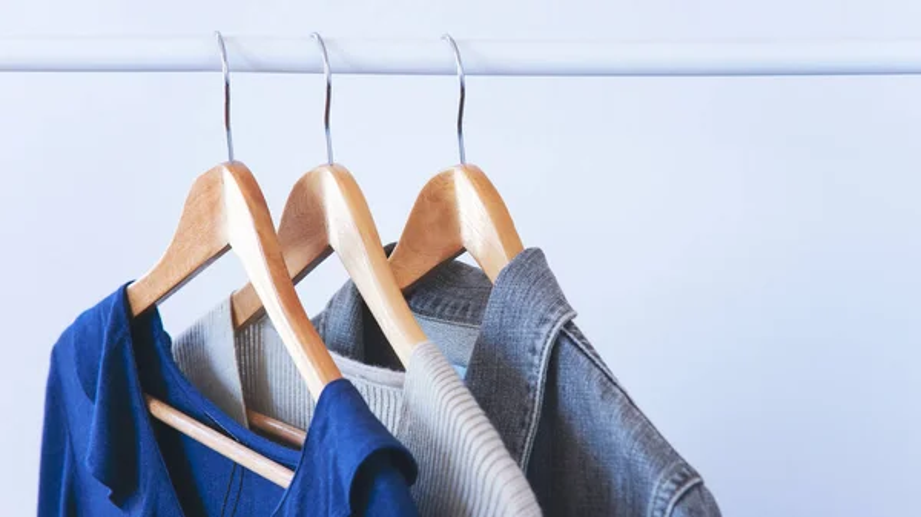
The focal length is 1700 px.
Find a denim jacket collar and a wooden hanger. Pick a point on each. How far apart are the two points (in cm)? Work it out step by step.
Denim jacket collar: pixel (498, 344), depth: about 91.1 cm
Wooden hanger: pixel (266, 269), depth: about 90.2 cm
Difference across the image: about 13.0 cm
Depth difference = 91.1 - 90.2 = 0.9 cm
Total distance = sqrt(difference across the image^2 + depth difference^2) = sqrt(13.0^2 + 0.9^2) = 13.0 cm
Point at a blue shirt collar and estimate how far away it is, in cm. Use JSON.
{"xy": [163, 378], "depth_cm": 97.4}
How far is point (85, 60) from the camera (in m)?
0.90
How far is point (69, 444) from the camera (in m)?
1.01
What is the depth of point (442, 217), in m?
0.98
